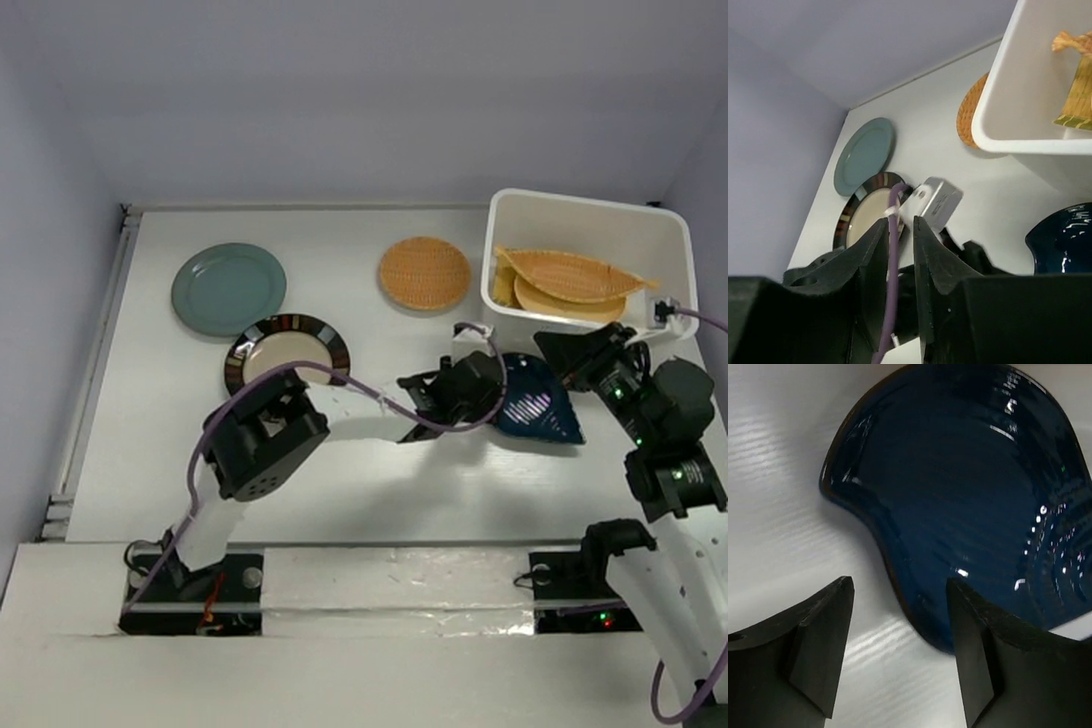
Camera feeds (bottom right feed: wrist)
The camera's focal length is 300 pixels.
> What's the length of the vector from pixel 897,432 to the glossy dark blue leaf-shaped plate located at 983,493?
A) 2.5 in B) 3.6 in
A
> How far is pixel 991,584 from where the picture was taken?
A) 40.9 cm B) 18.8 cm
B
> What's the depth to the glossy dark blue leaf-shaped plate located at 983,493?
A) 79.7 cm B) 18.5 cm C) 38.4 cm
B
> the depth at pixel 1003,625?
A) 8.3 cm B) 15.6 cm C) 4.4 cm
A
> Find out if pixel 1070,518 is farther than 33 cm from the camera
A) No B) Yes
A
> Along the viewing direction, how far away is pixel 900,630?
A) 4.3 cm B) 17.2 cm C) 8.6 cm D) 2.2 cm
B
